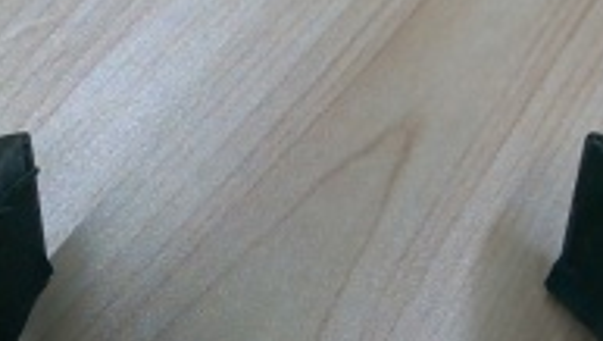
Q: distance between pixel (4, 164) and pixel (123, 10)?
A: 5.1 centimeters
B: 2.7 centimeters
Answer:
A
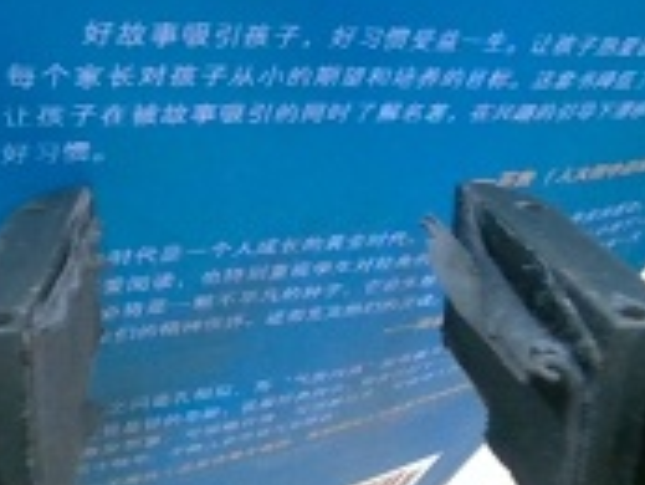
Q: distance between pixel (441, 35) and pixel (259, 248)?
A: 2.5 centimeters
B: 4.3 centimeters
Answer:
B
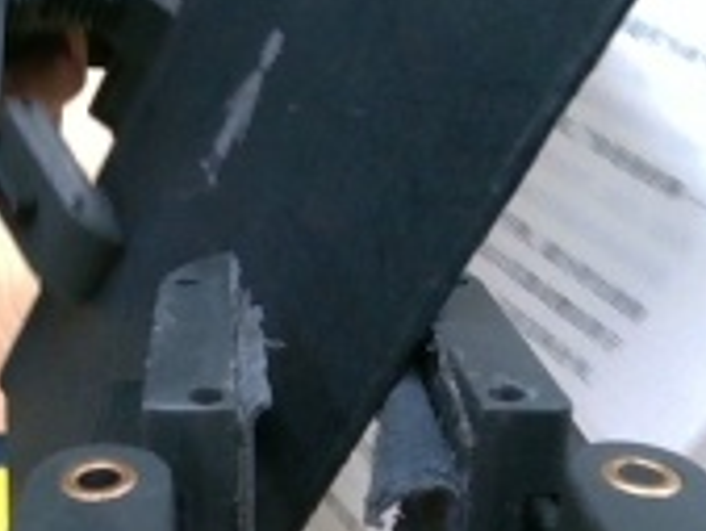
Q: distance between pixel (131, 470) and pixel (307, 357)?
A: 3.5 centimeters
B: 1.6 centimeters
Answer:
A
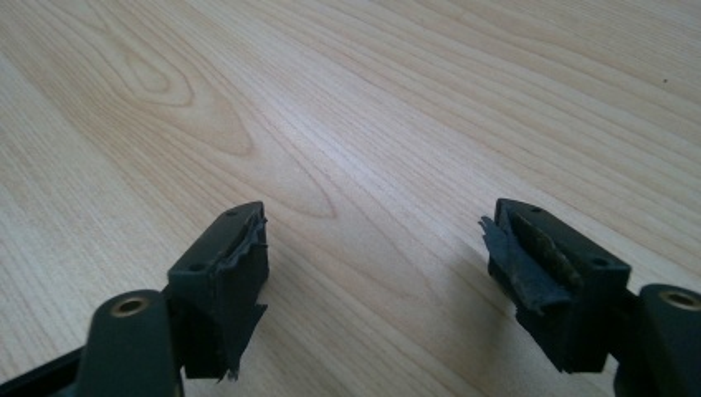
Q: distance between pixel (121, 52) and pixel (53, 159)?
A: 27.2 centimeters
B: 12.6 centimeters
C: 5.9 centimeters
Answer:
C
